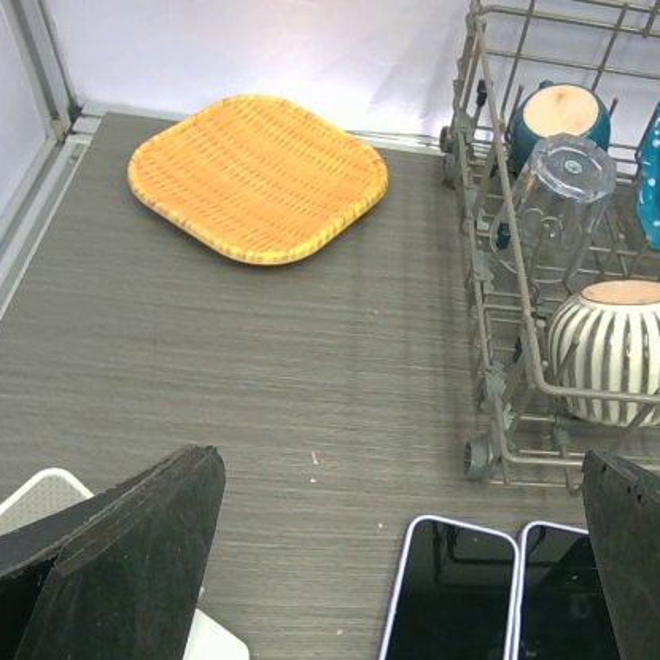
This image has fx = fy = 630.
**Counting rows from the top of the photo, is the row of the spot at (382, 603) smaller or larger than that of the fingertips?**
larger

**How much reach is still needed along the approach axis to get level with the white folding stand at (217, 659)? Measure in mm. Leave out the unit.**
23

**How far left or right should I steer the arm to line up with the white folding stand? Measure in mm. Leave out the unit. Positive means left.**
107

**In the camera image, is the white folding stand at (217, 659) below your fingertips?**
yes

